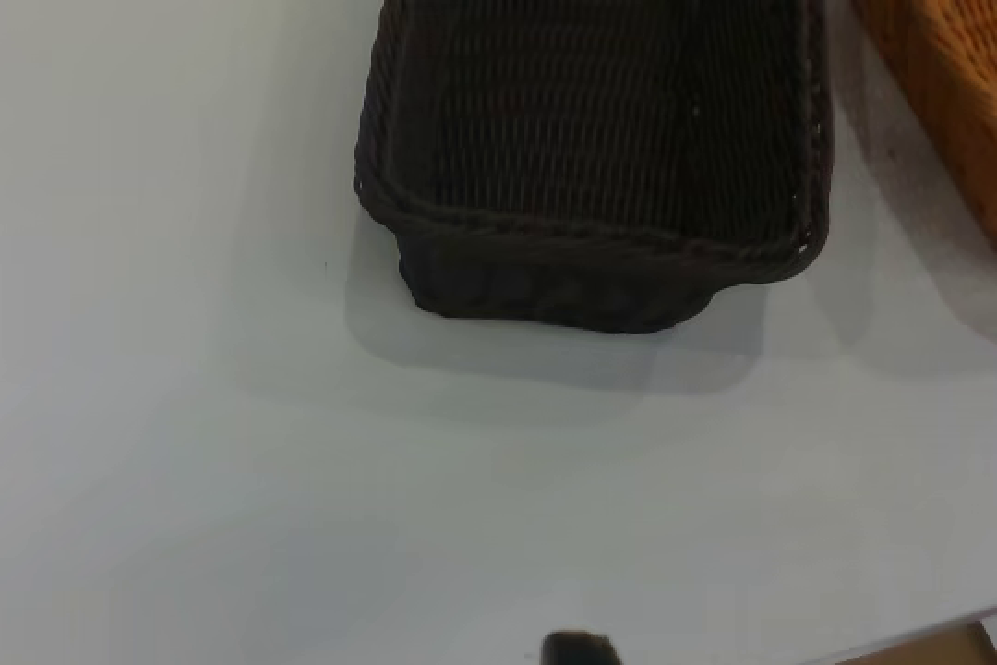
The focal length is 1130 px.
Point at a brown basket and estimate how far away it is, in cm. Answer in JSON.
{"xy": [593, 165], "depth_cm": 58.6}
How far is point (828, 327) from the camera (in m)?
0.562
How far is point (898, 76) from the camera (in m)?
0.631
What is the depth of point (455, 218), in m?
0.457
